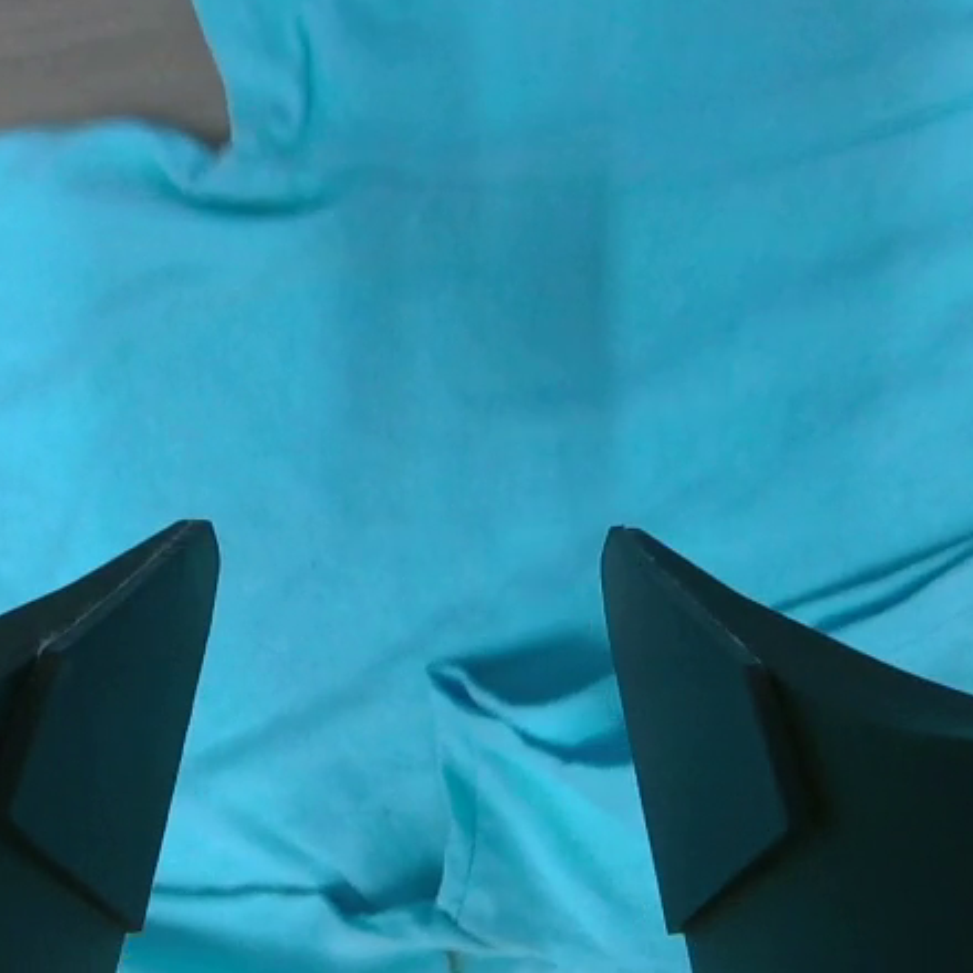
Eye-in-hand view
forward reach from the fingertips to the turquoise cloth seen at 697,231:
81 mm
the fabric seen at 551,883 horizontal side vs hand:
right
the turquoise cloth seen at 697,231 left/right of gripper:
right
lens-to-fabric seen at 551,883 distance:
246 mm
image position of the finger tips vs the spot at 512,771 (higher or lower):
higher
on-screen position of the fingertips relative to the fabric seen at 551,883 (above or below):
above
